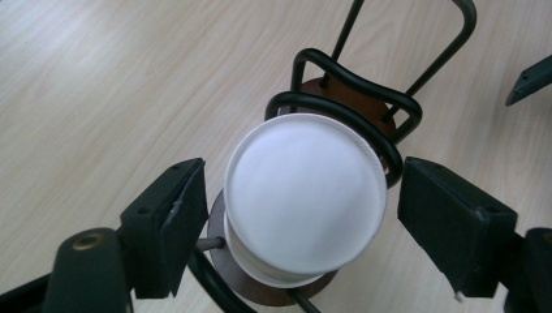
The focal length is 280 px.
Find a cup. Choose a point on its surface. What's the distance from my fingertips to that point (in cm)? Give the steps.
Where the fingertips would meet: pixel (301, 172), depth ≈ 11.2 cm
Cup: pixel (305, 187), depth ≈ 9.8 cm
Ahead = object depth - fingertip depth = 9.8 - 11.2 = -1.4 cm
Right of the fingertips ≈ 0.0 cm
Down from the fingertips ≈ 0.4 cm
Distance = √(ahead² + right² + down²) = √((-1.4)² + 0.0² + 0.4²) = 1.5 cm
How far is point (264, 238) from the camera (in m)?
0.093
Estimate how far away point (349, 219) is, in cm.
9.6
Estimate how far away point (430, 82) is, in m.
0.285
